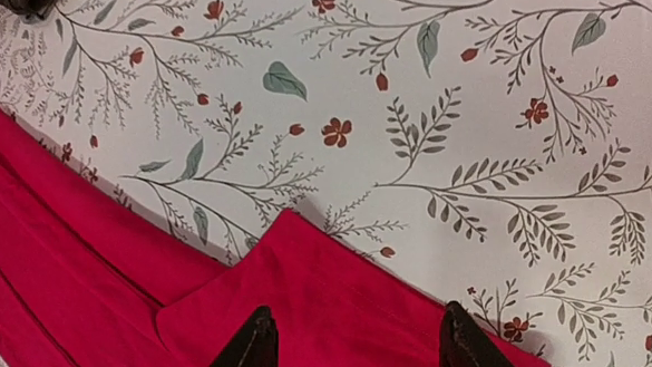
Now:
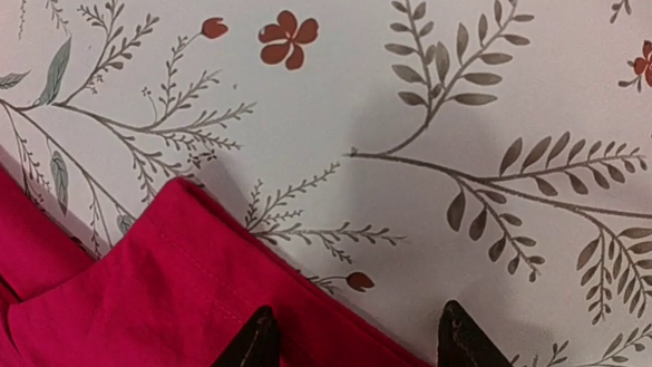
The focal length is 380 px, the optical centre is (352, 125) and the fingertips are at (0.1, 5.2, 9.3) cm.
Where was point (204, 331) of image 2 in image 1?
[303, 292]
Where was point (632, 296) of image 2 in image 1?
[553, 247]
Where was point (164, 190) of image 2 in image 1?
[279, 216]
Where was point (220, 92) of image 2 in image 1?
[304, 162]
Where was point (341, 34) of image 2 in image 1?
[363, 126]
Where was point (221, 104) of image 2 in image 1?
[305, 168]
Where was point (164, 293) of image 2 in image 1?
[281, 274]
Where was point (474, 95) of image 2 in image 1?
[433, 147]
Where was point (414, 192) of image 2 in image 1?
[409, 200]
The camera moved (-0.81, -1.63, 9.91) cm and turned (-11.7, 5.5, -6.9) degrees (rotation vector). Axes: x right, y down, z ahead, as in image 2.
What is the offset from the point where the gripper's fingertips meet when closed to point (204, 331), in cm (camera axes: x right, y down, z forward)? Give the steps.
Match in image 1: (303, 292)
Lens distortion: too large to triangulate
Depth by eye: about 9.3 cm
Right of the camera: about -4.3 cm
Down from the camera: about 6.0 cm
From the fingertips = (right, down, depth) - fingertips = (-4.3, 6.0, 9.3) - (0.1, 5.2, 9.3) = (-4.4, 0.8, 0.0) cm
If I closed now, would that point be between the fingertips? maybe
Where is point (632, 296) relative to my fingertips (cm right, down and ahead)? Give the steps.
Match in image 1: (553, 247)
Lens distortion: too large to triangulate
Depth by eye: about 8.7 cm
Right of the camera: about 8.7 cm
Down from the camera: about 5.3 cm
From the fingertips = (right, down, depth) - fingertips = (8.7, 5.3, 8.7) - (0.1, 5.2, 9.3) = (8.6, 0.1, -0.6) cm
If I closed now, would that point be between the fingertips? no
